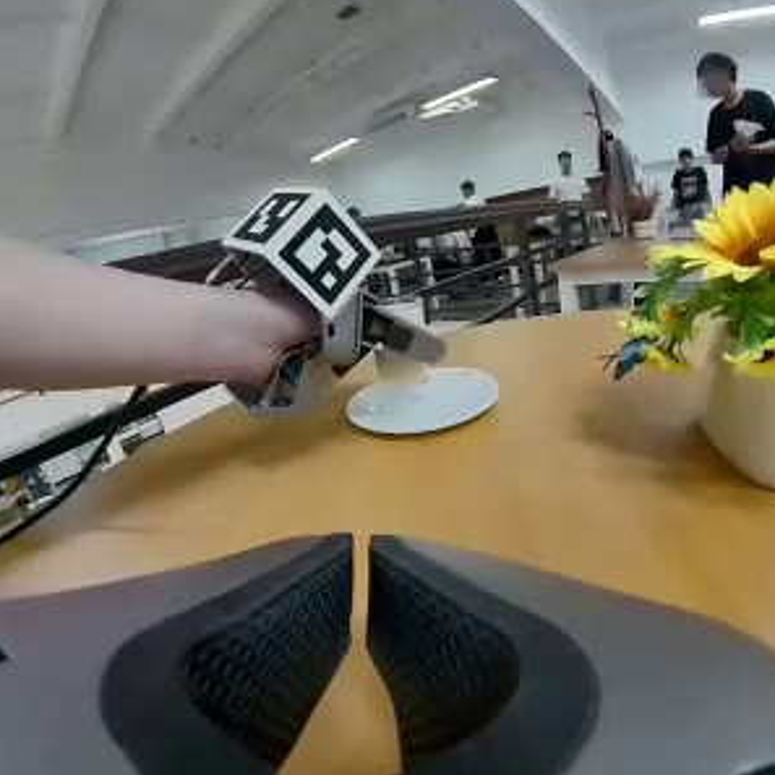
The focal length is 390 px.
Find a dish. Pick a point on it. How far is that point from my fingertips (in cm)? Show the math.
Where the fingertips would meet: at (343, 539), depth ~ 10.7 cm
Dish: at (421, 400), depth ~ 40.0 cm
Forward = object depth - fingertip depth = 40.0 - 10.7 = 29.3 cm
Right of the fingertips ~ 6.1 cm
Down from the fingertips ~ -0.4 cm
Distance = sqrt(forward**2 + right**2 + down**2) = sqrt(29.3**2 + 6.1**2 + (-0.4)**2) = 29.9 cm
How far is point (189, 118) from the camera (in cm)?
525.5
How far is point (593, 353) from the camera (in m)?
0.433
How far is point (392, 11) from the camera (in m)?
3.534
